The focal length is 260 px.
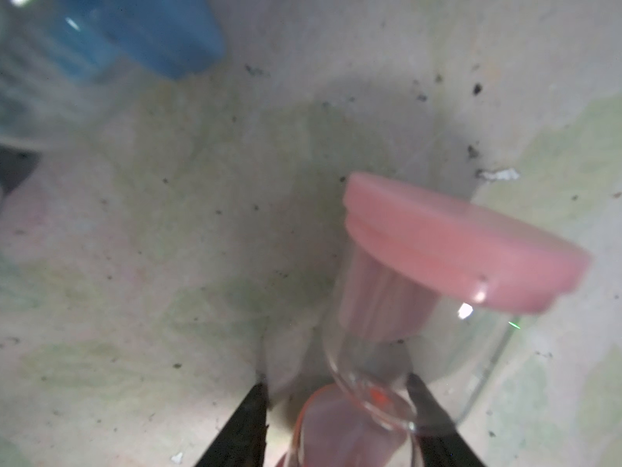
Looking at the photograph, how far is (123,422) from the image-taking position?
102 mm

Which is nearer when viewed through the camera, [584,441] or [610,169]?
[610,169]

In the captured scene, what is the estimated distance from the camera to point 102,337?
9.0 centimetres

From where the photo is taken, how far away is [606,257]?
0.248 feet

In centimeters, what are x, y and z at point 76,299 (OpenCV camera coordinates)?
(-7.3, 1.9, 8.6)

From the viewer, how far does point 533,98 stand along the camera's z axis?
0.209 feet

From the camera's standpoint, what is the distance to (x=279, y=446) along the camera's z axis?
0.104m

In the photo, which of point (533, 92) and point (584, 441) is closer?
point (533, 92)

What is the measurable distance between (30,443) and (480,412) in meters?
0.175

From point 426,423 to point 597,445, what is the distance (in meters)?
0.100

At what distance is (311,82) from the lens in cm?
6.5

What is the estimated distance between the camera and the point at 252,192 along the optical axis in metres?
0.074

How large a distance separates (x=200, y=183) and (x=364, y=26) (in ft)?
0.180

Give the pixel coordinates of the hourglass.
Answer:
[458, 250]

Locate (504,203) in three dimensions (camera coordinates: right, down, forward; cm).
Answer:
(5.6, -0.8, 7.2)

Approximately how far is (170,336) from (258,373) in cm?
3.2

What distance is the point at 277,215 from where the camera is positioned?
2.98 inches
